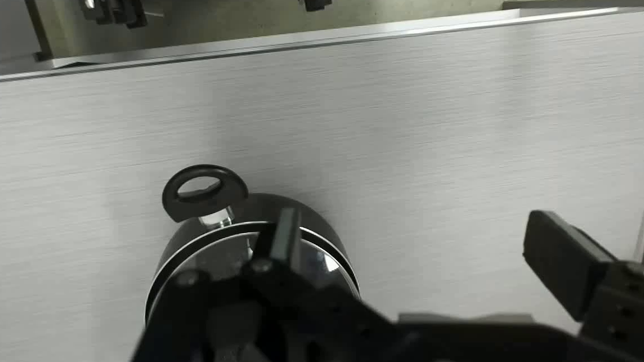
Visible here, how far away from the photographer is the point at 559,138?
56.8 cm

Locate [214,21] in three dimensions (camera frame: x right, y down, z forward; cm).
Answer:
(-32.8, -49.1, 127.3)

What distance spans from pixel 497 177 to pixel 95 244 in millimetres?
542

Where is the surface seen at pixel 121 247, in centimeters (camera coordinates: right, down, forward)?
(-25.4, 8.4, 53.2)

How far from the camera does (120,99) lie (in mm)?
468

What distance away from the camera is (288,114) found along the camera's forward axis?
50.1cm

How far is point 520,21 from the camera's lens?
0.50m

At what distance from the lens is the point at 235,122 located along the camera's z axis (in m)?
0.49

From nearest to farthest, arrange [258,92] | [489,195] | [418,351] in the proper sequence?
[418,351], [258,92], [489,195]

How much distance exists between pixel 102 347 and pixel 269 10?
3.424 feet

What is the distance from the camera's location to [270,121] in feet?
1.64

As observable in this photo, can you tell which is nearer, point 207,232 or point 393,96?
point 207,232

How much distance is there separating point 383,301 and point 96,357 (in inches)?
16.42

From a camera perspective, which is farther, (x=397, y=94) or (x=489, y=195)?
(x=489, y=195)

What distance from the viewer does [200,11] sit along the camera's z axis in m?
1.26

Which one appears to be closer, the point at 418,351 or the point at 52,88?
the point at 418,351

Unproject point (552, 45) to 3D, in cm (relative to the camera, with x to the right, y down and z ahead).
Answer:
(29.6, -17.4, 51.6)

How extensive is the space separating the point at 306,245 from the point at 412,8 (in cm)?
113.1

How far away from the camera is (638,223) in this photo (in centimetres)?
64.6

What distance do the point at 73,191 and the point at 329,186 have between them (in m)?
0.31

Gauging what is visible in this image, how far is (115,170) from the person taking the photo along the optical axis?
496mm

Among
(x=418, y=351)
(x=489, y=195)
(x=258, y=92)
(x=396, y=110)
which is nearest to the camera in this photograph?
(x=418, y=351)

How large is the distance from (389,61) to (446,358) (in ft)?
1.51
